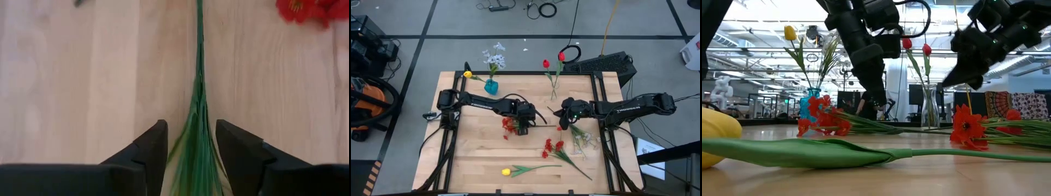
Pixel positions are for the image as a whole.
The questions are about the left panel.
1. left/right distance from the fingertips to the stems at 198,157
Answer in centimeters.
right 0.9
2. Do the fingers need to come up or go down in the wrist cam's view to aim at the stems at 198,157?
down
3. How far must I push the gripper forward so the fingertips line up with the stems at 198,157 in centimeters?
2.7
